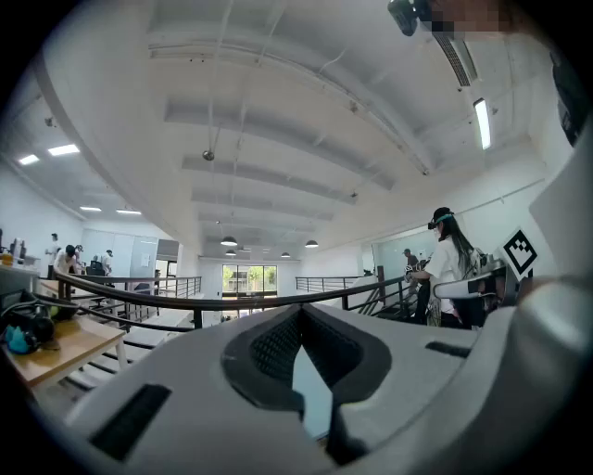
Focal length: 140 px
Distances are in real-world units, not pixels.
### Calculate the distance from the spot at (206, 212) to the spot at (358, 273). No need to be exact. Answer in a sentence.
The distance from the spot at (206, 212) to the spot at (358, 273) is 6.1 metres.

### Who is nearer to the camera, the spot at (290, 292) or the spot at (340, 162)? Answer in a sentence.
Of the spot at (290, 292) and the spot at (340, 162), nearest the camera position is the spot at (340, 162).

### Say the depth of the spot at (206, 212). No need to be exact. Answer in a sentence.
In this image, the depth of the spot at (206, 212) is roughly 4.8 metres.

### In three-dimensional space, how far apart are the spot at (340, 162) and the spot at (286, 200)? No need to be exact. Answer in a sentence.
From the spot at (340, 162) to the spot at (286, 200) it is 2.4 metres.

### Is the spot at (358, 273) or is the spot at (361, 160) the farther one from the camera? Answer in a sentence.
Given the spot at (358, 273) and the spot at (361, 160), the farther one from the lens is the spot at (358, 273).

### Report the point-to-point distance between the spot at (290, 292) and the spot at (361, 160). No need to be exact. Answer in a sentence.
The spot at (361, 160) lies at a distance from the spot at (290, 292) of about 6.5 metres.

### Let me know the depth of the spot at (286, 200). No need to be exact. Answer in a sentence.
In this image, the depth of the spot at (286, 200) is roughly 4.9 metres.

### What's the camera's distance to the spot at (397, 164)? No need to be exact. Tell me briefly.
The depth at the spot at (397, 164) is 3.1 metres.

